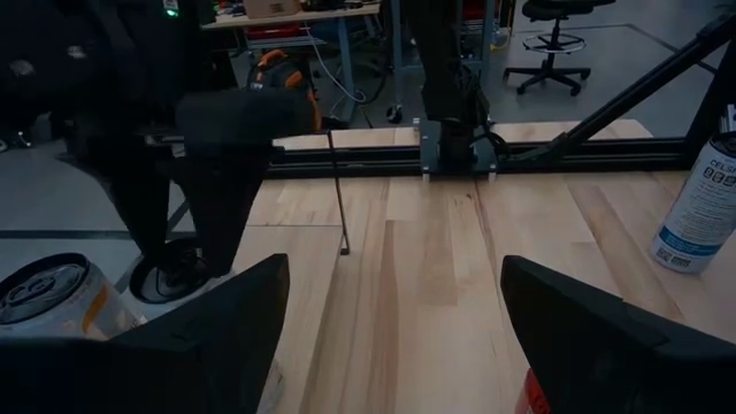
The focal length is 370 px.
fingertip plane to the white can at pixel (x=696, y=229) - 26.1cm
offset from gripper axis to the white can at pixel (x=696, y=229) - 33.1cm to the right; 9.5cm down
